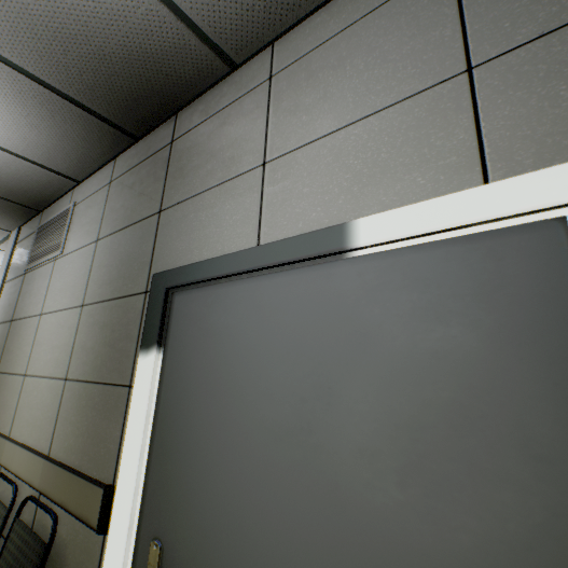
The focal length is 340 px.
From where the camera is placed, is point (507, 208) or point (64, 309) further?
point (64, 309)

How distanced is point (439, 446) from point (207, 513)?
0.84 m

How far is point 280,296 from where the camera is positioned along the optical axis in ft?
4.07

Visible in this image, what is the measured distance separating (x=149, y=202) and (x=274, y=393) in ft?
5.04

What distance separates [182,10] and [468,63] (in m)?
1.29

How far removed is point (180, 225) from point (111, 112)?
1051 mm

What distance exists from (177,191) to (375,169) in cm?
122

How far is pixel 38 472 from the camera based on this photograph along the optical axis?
6.65 feet

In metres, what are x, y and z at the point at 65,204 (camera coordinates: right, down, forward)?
(-2.10, -0.77, 3.22)

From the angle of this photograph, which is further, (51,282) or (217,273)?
(51,282)

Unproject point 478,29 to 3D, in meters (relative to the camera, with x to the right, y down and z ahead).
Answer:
(0.59, -0.77, 1.03)

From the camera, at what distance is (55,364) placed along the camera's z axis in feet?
7.86

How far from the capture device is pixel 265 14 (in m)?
1.55

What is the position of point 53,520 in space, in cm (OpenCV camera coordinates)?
(-119, 121, 180)

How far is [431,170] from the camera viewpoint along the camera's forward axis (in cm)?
102

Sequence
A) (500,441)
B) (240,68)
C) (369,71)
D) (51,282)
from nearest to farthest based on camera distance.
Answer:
(500,441)
(369,71)
(240,68)
(51,282)

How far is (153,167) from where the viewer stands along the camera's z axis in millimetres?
2206

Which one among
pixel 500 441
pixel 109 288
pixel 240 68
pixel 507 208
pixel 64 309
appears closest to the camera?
pixel 500 441

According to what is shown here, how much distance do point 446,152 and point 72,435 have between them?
2319 mm

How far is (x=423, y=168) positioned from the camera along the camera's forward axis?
3.40 feet

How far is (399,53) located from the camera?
1.19 metres

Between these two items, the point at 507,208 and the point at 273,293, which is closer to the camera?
the point at 507,208

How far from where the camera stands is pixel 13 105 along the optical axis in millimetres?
2149
